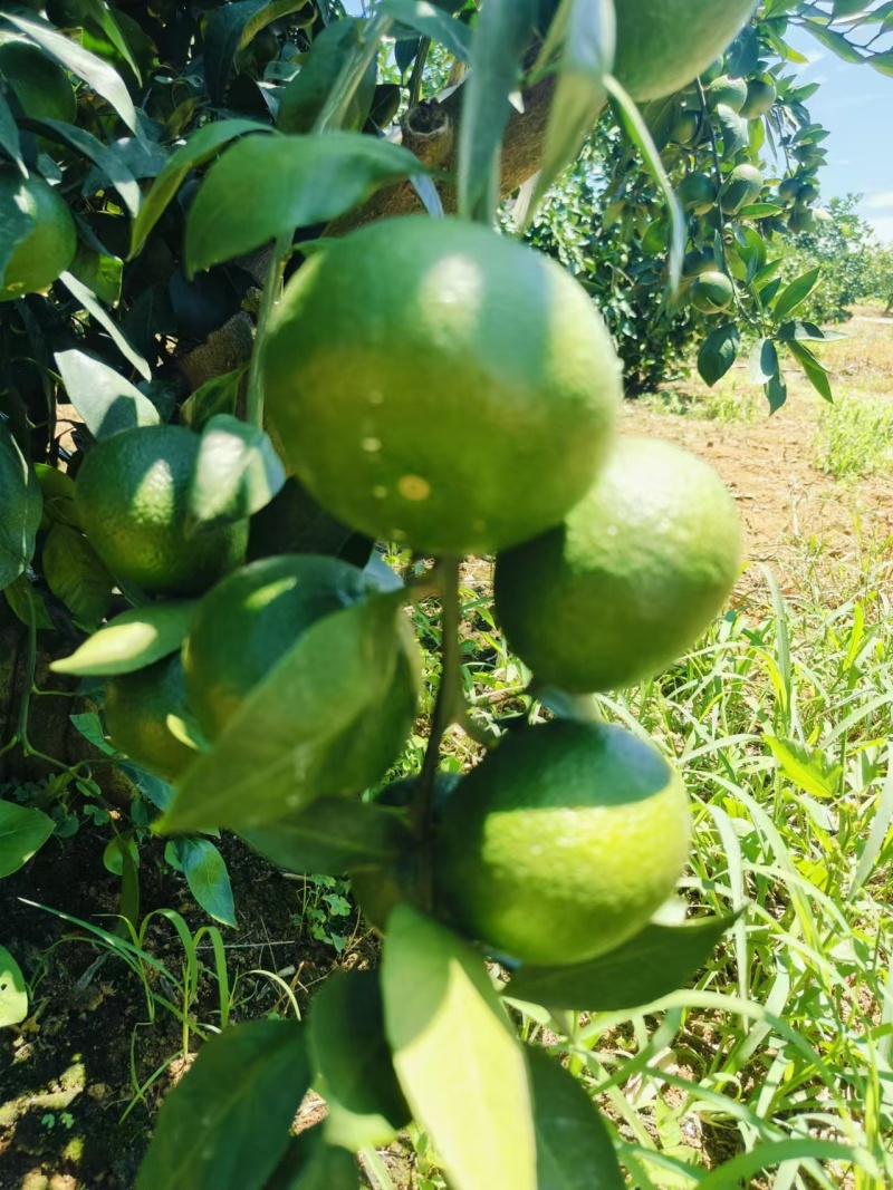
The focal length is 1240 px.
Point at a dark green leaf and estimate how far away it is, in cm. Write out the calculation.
Location: (297, 725)
Opposite edges: (201, 830), (399, 597)
Span in the image = √((399 - 201)² + (830 - 597)²) = 306 px
Real span ≈ 5.6 cm
Depth = focal length · real span / span in the image = 1240 · 5.6 / 306 = 22.7 cm
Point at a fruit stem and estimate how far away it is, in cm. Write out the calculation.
Location: (441, 715)
Opposite edges: (422, 903), (455, 558)
Span in the image = √((455 - 422)² + (903 - 558)²) = 347 px
Real span ≈ 8.1 cm
Depth = focal length · real span / span in the image = 1240 · 8.1 / 347 = 28.9 cm
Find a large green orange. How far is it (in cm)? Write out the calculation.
Location: (442, 384)
Opposite edges: (281, 305), (599, 462)
Span in the image = √((599 - 281)² + (462 - 305)²) = 355 px
Real span ≈ 6.9 cm
Depth = focal length · real span / span in the image = 1240 · 6.9 / 355 = 24.1 cm
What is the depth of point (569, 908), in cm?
27.1
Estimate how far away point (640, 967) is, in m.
0.30
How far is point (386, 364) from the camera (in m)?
0.23
